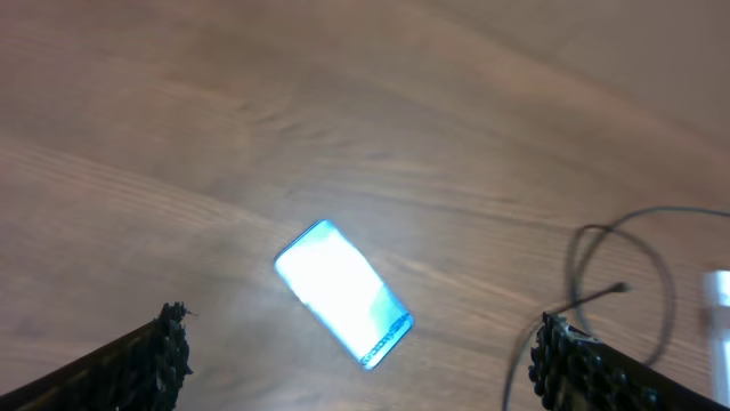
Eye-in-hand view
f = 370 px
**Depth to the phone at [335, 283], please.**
404 millimetres

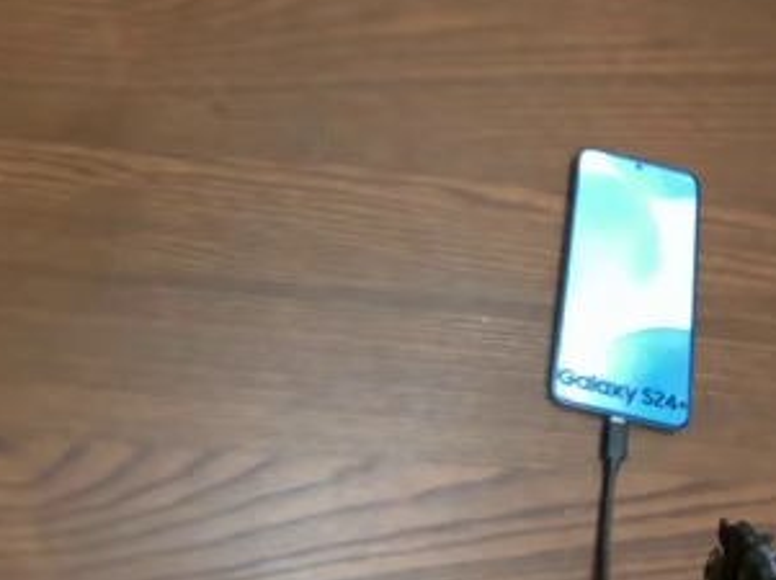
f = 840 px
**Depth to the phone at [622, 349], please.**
448 millimetres

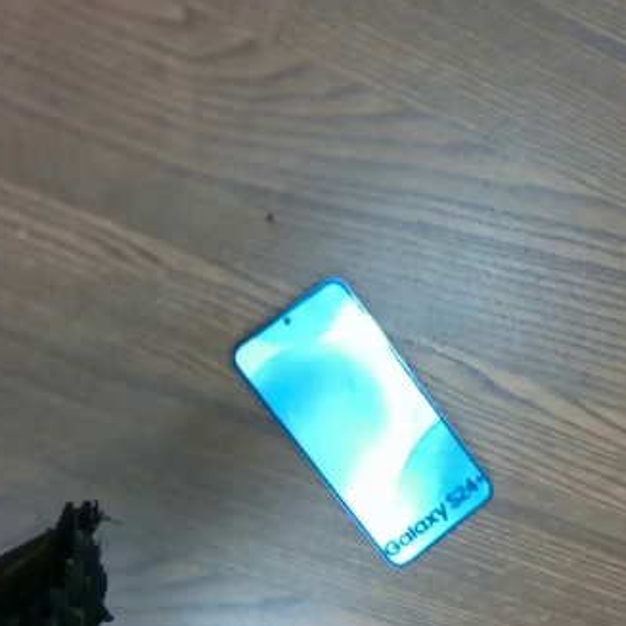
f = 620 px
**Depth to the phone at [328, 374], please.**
346 millimetres

